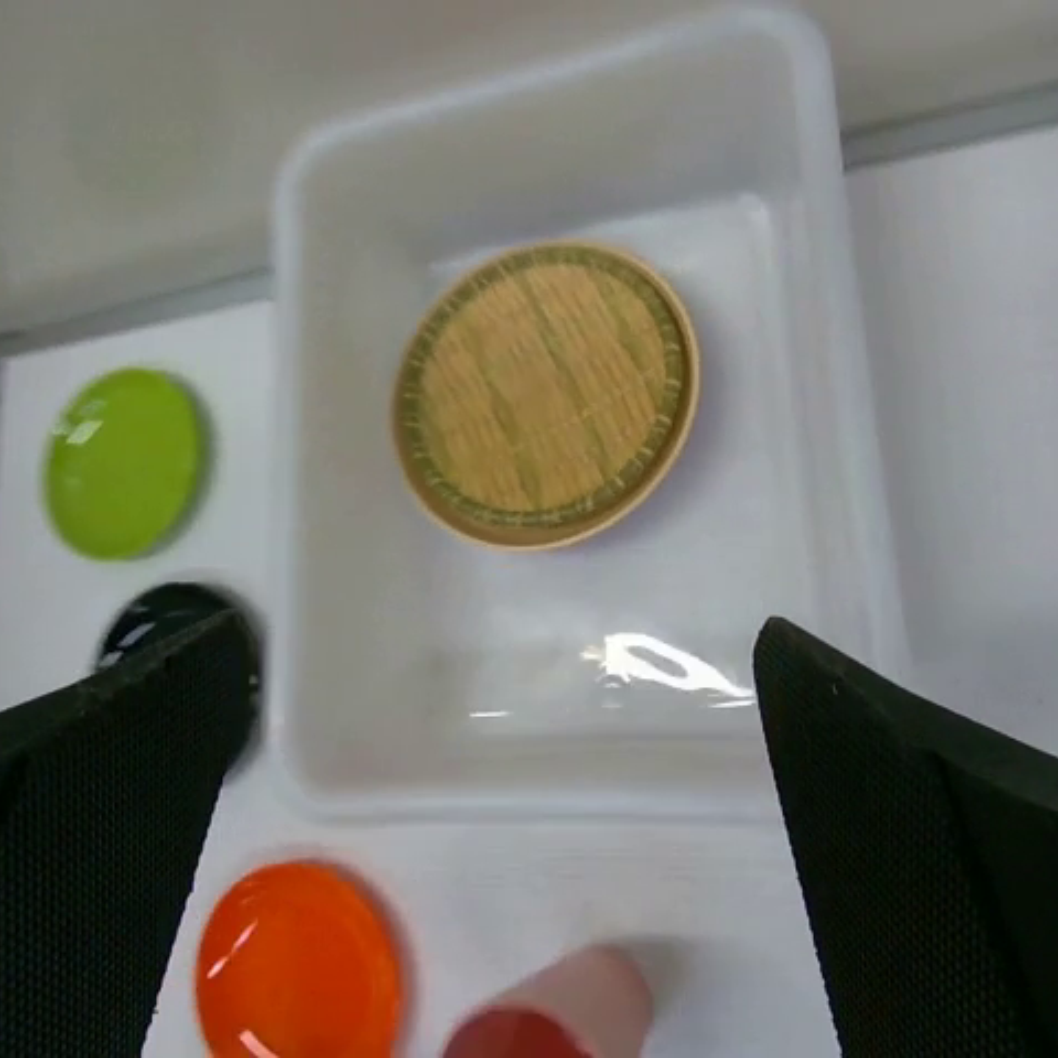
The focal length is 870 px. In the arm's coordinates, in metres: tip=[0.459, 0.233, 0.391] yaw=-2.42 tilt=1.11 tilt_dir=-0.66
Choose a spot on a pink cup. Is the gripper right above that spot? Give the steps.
Pink cup: pixel (585, 1008)
Going straight down, the gripper lands at: (759, 679)
Error right in the picture ≈ -0.071 m
Error up in the picture ≈ -0.148 m
Picture right, in the arm's axes = (cos(yaw), sin(yaw)) = (cos(-2.42), sin(-2.42)) = (-0.751, -0.661)
Picture up, in the arm's axes = (-sin(yaw), cos(yaw)) = (0.661, -0.751)
Move = error right × picture right + error up × picture up = -0.071 × (-0.751, -0.661) + (-0.148) × (0.661, -0.751) = (-0.045, 0.158) m
New position = tip + move = (0.459, 0.233) + (-0.045, 0.158) = (0.414, 0.391) m
Length of the move = √((-0.045)² + 0.158²) = 0.164 m
Lined up (within 0.02 m)? 0.164 ≥ 0.02, so no
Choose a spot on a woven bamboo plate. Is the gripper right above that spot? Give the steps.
Woven bamboo plate: pixel (545, 402)
Going straight down, the gripper lands at: (759, 679)
Error right in the picture ≈ -0.116 m
Error up in the picture ≈ 0.167 m
Picture right, in the arm's axes = (cos(yaw), sin(yaw)) = (cos(-2.42), sin(-2.42)) = (-0.751, -0.661)
Picture up, in the arm's axes = (-sin(yaw), cos(yaw)) = (0.661, -0.751)
Move = error right × picture right + error up × picture up = -0.116 × (-0.751, -0.661) + 0.167 × (0.661, -0.751) = (0.198, -0.049) m
New position = tip + move = (0.459, 0.233) + (0.198, -0.049) = (0.657, 0.184) m
Length of the move = √(0.198² + (-0.049)²) = 0.204 m
Lined up (within 0.02 m)? 0.204 ≥ 0.02, so no
